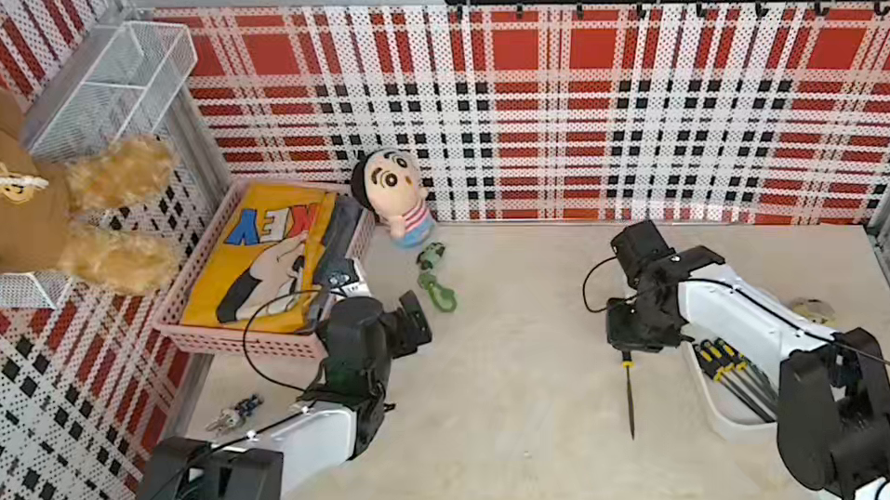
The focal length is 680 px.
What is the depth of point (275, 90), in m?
1.066
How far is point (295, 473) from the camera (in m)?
0.573
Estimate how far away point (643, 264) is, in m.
0.835
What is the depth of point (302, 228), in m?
1.107
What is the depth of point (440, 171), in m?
1.208
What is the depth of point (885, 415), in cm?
60.5
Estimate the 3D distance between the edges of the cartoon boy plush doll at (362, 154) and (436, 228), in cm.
17.6
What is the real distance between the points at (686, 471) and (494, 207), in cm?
60.0
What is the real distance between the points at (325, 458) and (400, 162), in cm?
62.1
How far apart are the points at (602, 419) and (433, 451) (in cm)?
24.7
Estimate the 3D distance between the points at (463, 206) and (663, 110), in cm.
40.5
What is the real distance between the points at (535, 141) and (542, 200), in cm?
14.0
